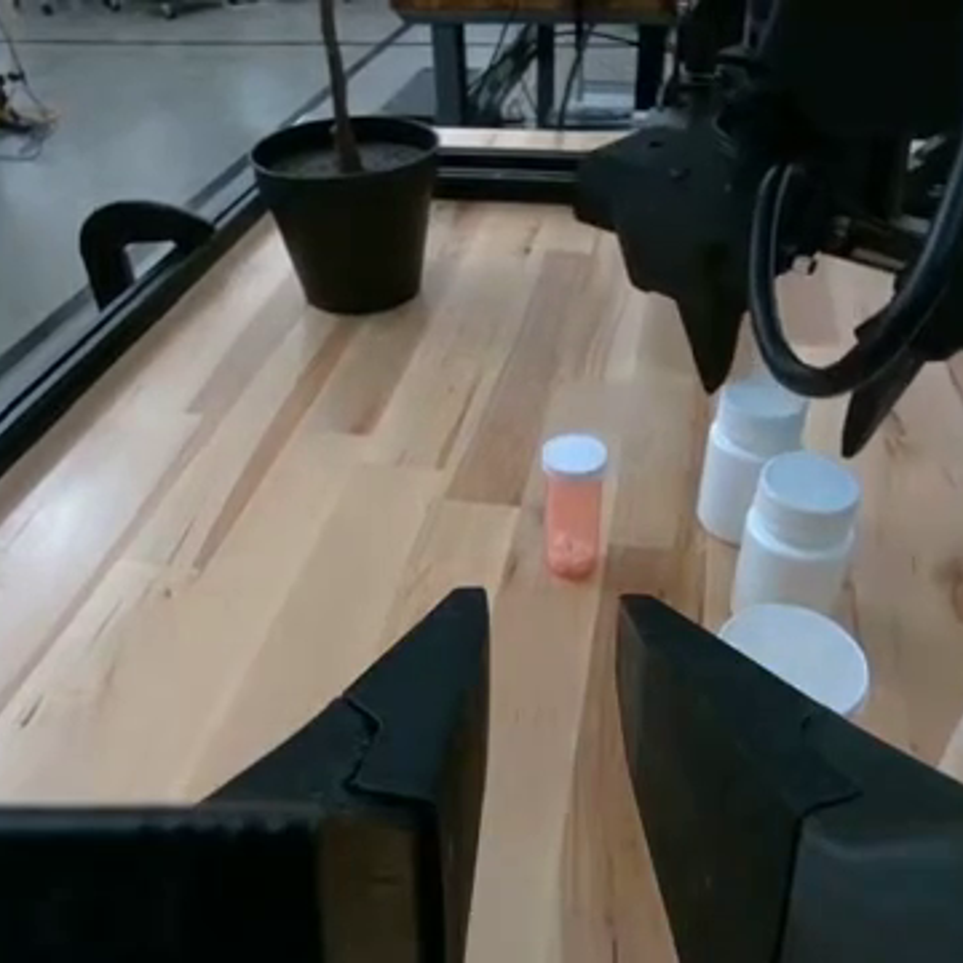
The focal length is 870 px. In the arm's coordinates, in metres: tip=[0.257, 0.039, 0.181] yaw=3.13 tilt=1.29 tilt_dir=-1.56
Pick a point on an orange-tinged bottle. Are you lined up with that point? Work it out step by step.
Orange-tinged bottle: at (573, 504)
Spot straight below the gripper: below the picture
Gap right in the picture: about 0.017 m
Gap up in the picture: about 0.205 m
Picture right, in the arm's axes = (cos(yaw), sin(yaw)) = (cos(3.13), sin(3.13)) = (-1.000, 0.012)
Picture up, in the arm's axes = (-sin(yaw), cos(yaw)) = (-0.012, -1.000)
Move = gap right * picture right + gap up * picture up = 0.017 * (-1.000, 0.012) + 0.205 * (-0.012, -1.000) = (-0.019, -0.205) m
Target = tip + move = (0.257, 0.039) + (-0.019, -0.205) = (0.238, -0.166) m
Distance to move = sqrt((-0.019)^2 + (-0.205)^2) = 0.206 m
Lined up (within 0.02 m)? 0.206 >= 0.02, so no
